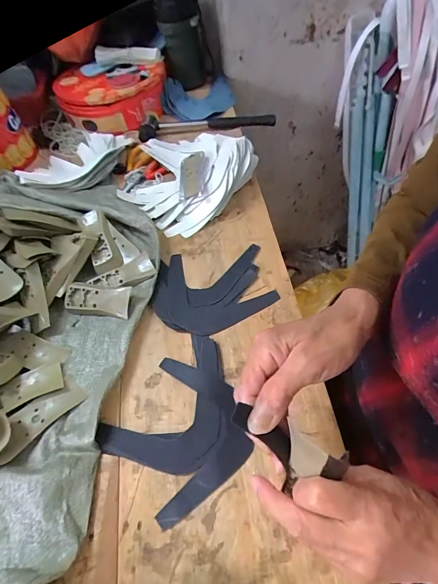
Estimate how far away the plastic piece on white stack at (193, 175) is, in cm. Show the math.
Edge pixels: (192, 153), (190, 197)
Real size across the view ~ 7.7 cm
Size in the image = sqrt((192 - 190)**2 + (197 - 153)**2) = 44 px
Focal length ~ 330 px
Distance = focal length * real size / size in the image = 330 * 7.7 / 44 = 57.8 cm
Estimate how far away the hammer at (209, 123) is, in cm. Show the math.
Edge pixels: (137, 131), (274, 114)
Real size across the view ~ 28.5 cm
Size in the image = sqrt((274 - 137)**2 + (131 - 114)**2) = 138 px
Distance = focal length * real size / size in the image = 330 * 28.5 / 138 = 68.2 cm
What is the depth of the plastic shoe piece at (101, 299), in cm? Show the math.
Edge pixels: (64, 295), (129, 303)
Real size across the view ~ 9.0 cm
Size in the image = sqrt((129 - 64)**2 + (303 - 295)**2) = 65 px
Distance = focal length * real size / size in the image = 330 * 9.0 / 65 = 45.7 cm
